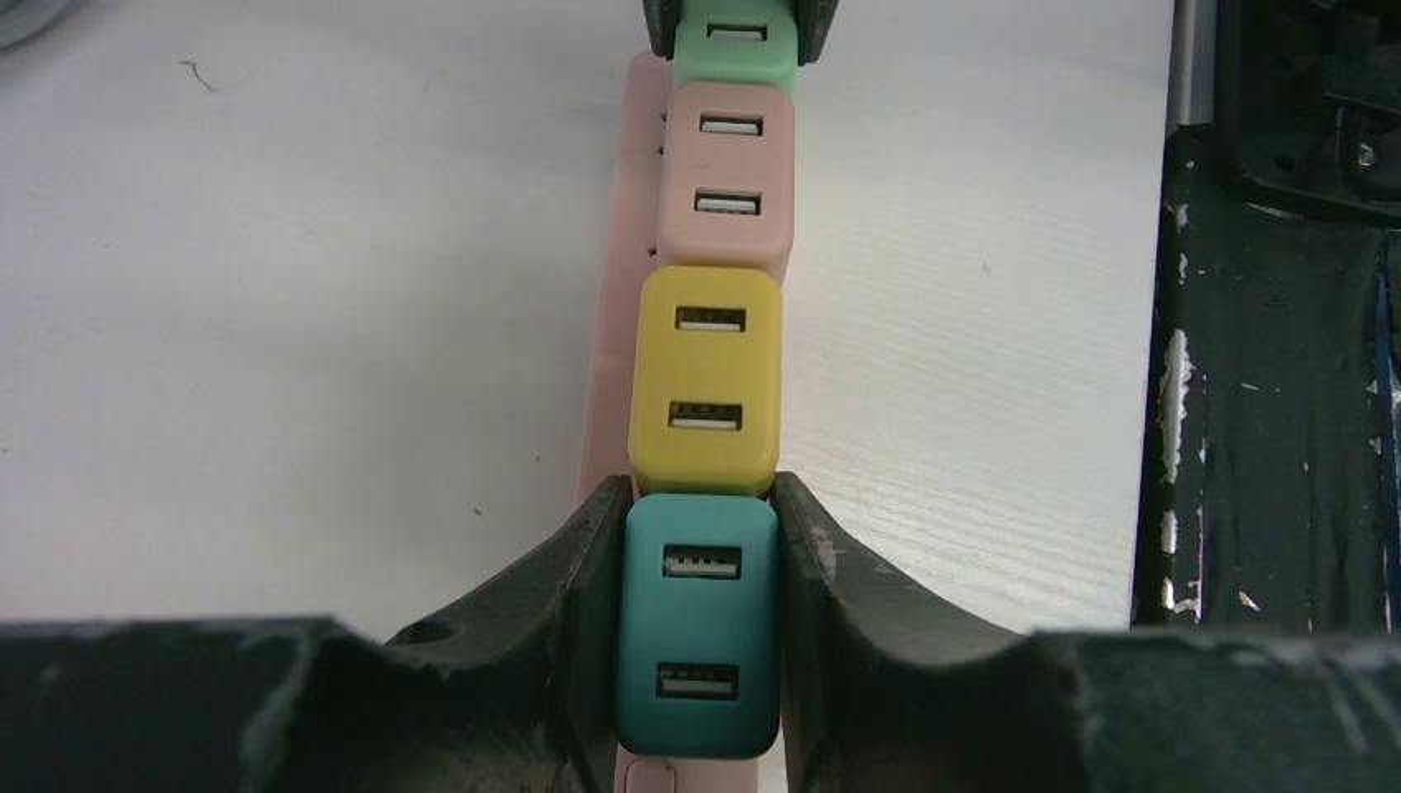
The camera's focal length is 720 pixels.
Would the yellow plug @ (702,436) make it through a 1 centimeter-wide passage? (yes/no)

no

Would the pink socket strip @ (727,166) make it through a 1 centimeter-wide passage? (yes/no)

no

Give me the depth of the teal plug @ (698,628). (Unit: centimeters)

It's 10.8 centimeters away.

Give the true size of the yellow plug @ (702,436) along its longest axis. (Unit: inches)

Around 1.6 inches long.

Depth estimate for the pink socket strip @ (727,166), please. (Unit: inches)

Its depth is about 5.4 inches.

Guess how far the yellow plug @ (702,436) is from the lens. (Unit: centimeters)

The camera is 11.9 centimeters from the yellow plug @ (702,436).

